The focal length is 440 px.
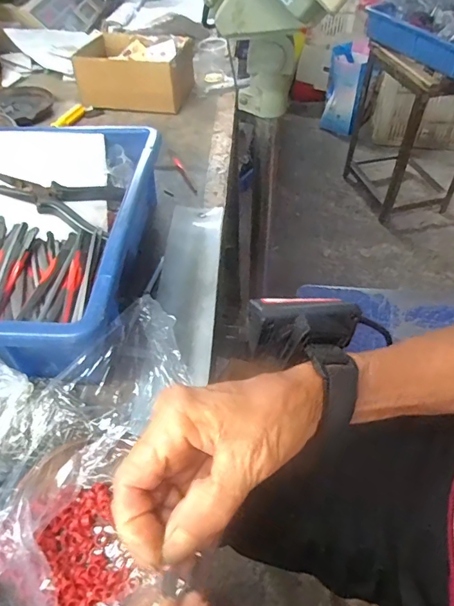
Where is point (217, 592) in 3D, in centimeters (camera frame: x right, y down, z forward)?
(-1.7, 48.8, 74.3)

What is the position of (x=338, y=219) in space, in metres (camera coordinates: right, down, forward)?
(0.382, -0.288, 1.511)

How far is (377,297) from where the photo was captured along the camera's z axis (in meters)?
1.084

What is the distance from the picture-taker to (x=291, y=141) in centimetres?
177.6

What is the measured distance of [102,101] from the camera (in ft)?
2.109

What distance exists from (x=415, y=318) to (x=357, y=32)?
1.727m

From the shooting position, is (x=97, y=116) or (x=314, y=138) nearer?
(x=97, y=116)

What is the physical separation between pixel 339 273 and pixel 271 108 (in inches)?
32.24

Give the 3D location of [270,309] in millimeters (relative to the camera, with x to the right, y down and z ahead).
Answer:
(27, 4, 274)

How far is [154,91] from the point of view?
620mm

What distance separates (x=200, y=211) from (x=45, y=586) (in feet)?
1.167

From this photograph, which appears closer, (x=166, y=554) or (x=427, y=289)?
(x=166, y=554)

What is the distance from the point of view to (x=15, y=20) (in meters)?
0.752

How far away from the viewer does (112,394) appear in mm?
334

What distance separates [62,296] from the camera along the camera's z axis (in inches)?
13.19

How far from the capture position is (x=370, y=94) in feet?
6.296

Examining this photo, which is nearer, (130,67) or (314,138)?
(130,67)

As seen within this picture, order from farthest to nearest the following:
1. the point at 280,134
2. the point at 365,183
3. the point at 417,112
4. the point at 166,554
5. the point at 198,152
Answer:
the point at 280,134 → the point at 365,183 → the point at 417,112 → the point at 198,152 → the point at 166,554

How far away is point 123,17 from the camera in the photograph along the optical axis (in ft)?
3.009

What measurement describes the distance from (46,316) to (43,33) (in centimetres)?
66.4

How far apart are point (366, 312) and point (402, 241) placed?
1.627 ft

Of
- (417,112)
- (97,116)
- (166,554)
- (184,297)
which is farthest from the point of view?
(417,112)

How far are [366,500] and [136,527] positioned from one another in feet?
0.771
